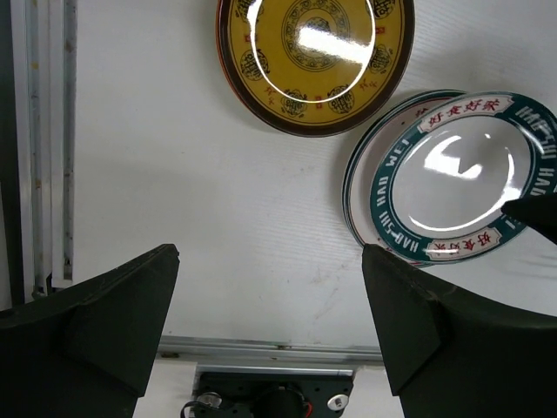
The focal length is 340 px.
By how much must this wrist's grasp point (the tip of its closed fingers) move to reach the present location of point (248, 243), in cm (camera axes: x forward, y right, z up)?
(19.6, -2.7, -1.4)

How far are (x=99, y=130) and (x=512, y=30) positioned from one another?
0.375m

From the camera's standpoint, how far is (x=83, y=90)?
0.268m

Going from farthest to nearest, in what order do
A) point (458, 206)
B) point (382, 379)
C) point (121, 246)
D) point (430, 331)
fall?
point (382, 379)
point (458, 206)
point (121, 246)
point (430, 331)

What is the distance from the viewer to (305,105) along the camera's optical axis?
0.278 meters

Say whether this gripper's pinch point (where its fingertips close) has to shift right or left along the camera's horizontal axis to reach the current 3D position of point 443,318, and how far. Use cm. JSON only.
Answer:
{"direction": "right", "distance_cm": 4.2}

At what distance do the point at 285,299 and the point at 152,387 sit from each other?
0.617ft

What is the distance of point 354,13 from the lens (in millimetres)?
261

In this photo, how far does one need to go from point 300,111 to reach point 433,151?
143 millimetres

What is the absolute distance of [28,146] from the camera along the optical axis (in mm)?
313

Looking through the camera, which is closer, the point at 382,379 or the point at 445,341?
the point at 445,341

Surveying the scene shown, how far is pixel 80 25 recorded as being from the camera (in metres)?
0.252

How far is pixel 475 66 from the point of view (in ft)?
1.030

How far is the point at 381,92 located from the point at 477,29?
0.381ft

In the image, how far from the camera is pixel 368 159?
1.023 ft

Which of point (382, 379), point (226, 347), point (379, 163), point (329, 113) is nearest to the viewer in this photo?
point (329, 113)

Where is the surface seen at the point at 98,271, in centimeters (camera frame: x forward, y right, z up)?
(33.0, -17.8, -5.6)

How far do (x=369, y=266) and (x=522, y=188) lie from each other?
0.953ft

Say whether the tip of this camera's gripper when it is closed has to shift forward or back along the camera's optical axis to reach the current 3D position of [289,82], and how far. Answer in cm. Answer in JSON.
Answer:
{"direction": "forward", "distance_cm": 12.0}

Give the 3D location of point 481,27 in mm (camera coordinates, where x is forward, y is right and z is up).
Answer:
(301, 179, 166)

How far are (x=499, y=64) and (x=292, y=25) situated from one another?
0.674 ft

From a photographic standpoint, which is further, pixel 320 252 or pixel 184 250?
pixel 320 252

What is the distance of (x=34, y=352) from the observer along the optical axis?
0.065 m

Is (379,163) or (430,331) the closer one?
(430,331)

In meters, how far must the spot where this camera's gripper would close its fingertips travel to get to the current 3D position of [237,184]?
0.179

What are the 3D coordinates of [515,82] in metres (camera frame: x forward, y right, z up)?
(0.326, 0.227, 0.127)

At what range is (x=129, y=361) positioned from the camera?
0.340 feet
